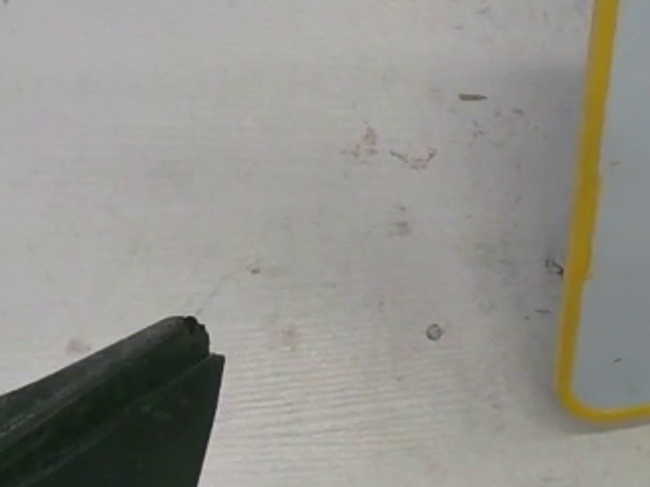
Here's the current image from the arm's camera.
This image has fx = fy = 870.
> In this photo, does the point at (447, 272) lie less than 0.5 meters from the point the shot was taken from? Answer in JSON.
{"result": true}
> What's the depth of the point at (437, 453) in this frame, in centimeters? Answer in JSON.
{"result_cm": 34.5}
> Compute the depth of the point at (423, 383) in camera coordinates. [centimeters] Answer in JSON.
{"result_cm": 35.3}
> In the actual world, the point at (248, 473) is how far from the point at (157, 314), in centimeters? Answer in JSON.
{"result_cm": 7.1}
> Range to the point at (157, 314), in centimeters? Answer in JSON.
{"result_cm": 36.0}
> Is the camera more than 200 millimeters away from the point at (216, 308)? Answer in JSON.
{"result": true}
